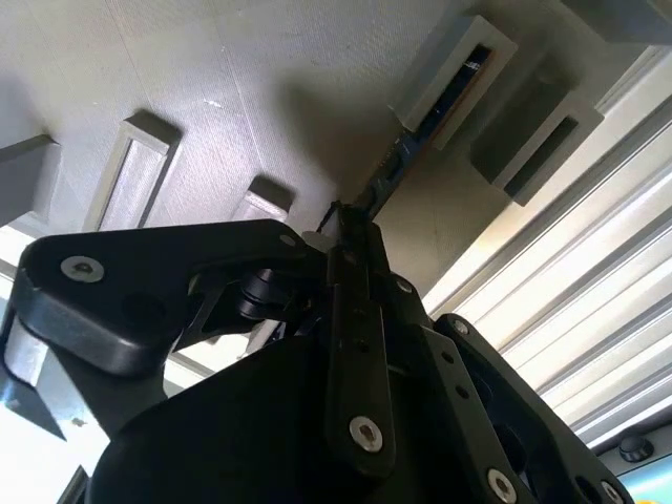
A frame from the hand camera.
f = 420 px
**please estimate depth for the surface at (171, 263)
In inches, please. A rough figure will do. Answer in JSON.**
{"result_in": 3}

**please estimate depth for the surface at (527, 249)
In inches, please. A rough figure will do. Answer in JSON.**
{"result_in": 7}

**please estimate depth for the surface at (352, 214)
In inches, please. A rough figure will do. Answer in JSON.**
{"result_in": 6}

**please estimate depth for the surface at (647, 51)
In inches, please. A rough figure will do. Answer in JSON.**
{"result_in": 6}

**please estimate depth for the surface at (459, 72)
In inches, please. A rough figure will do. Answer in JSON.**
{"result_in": 5}

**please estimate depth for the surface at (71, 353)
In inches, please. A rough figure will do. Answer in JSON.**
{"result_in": 3}

